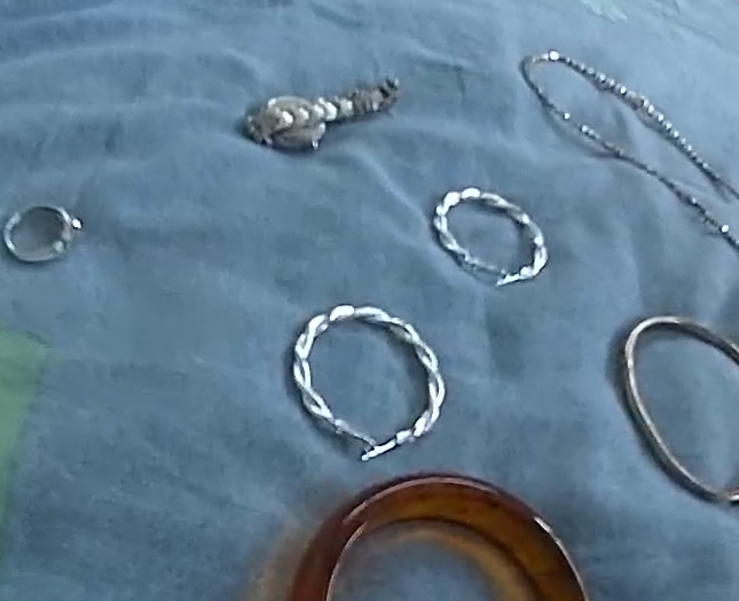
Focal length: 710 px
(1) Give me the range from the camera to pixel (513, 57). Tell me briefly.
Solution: Close to 32.2 cm.
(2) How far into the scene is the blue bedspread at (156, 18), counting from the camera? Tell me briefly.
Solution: About 26.2 cm from the camera.
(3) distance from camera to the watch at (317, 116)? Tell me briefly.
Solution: Approximately 24.0 cm.
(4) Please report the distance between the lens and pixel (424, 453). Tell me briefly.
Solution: Approximately 16.9 cm.
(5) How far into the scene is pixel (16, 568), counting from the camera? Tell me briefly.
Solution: I'd say 12.1 cm.
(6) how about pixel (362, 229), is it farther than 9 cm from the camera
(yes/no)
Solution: yes
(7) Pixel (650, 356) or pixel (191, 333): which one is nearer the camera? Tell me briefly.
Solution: Pixel (191, 333) is closer.
